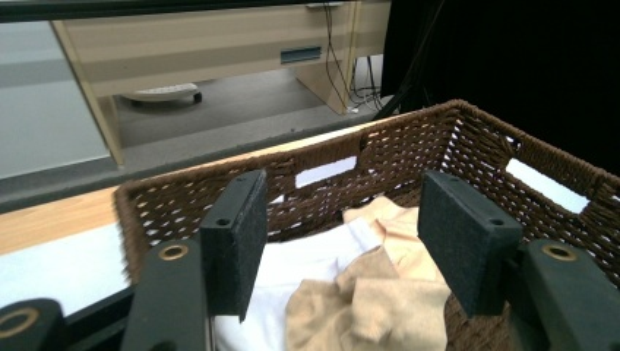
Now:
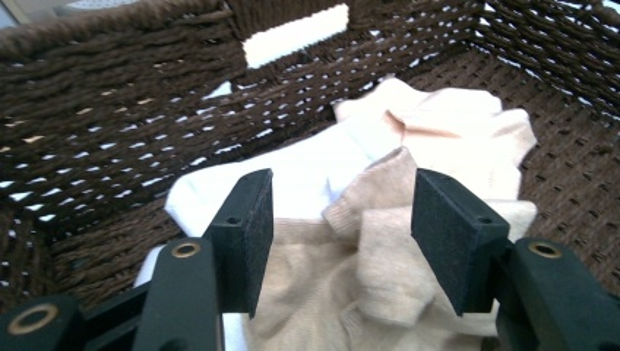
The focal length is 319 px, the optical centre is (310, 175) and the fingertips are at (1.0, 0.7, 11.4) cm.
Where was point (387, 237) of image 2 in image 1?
[368, 293]
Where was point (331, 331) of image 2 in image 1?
[333, 348]
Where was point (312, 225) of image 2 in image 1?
[327, 284]
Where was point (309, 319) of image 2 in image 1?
[321, 340]
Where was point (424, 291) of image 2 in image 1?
[386, 324]
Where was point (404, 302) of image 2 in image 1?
[375, 329]
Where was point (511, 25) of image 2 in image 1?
[460, 170]
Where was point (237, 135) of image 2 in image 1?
[280, 225]
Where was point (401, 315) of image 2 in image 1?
[374, 335]
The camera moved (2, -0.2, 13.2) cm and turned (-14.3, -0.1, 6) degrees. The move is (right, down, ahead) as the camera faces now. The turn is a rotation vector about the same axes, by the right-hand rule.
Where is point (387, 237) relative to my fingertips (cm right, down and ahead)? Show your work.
Same point in image 1: (368, 293)
Lens distortion: small
Corrected for the turn = (368, 293) rotated by (14.3, 0.1, -6) degrees = (373, 202)
Parallax in y = 202 - 237 = -35 px
Pixels from centre = 202 - 175 = 27 px
Depth = (focal length × move down - pixels from centre × move ahead) / parallax = (319 × (-0.2) - 27 × 13.2) / (-35) = (-63.8 - 356.4) / (-35) = -420.2 / (-35) = 12.0 cm
Right of the camera = (x - centre x) × depth / focal length = (387 - 310) × 12.0 / 319 = 2.9 cm
Down from the camera = (y - centre y) × depth / focal length = (237 - 175) × 12.0 / 319 = 2.3 cm
From the fingertips = (right, down, depth) - fingertips = (2.9, 2.3, 12.0) - (1.0, 0.7, 11.4) = (1.9, 1.6, 0.6) cm
Between the fingers? maybe
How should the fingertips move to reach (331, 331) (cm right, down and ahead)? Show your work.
Same point in image 1: (333, 348)
Lens distortion: small
Corrected for the turn = (333, 348) rotated by (14.3, 0.1, -6) degrees = (344, 253)
Parallax in y = 253 - 331 = -78 px
Pixels from centre = 253 - 175 = 78 px
Depth = (focal length × move down - pixels from centre × move ahead) / parallax = (319 × (-0.2) - 78 × 13.2) / (-78) = (-63.8 - 1029.6) / (-78) = -1093.4 / (-78) = 14.0 cm
Right of the camera = (x - centre x) × depth / focal length = (331 - 310) × 14.0 / 319 = 0.9 cm
Down from the camera = (y - centre y) × depth / focal length = (331 - 175) × 14.0 / 319 = 6.8 cm
From the fingertips = (right, down, depth) - fingertips = (0.9, 6.8, 14.0) - (1.0, 0.7, 11.4) = (-0.1, 6.1, 2.6) cm
Between the fingers? no
